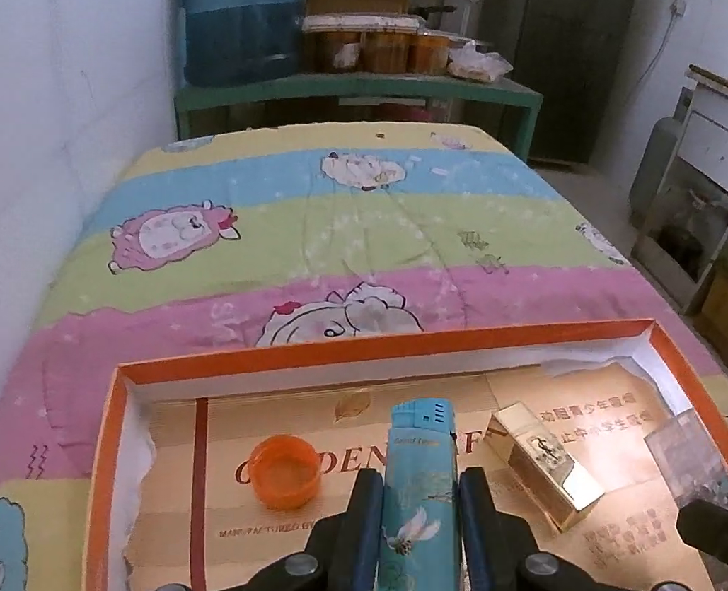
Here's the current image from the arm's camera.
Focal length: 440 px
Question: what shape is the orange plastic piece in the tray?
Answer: round, like a ring or cap

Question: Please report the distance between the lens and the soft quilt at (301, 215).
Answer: The depth is 35.7cm.

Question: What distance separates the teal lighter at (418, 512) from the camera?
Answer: About 10.8cm from the camera.

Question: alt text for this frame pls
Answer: Gripper at a teal lighter in a shallow tray

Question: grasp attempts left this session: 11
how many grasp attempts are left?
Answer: 11 attempts

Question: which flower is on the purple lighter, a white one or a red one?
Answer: white, but the lighter is teal

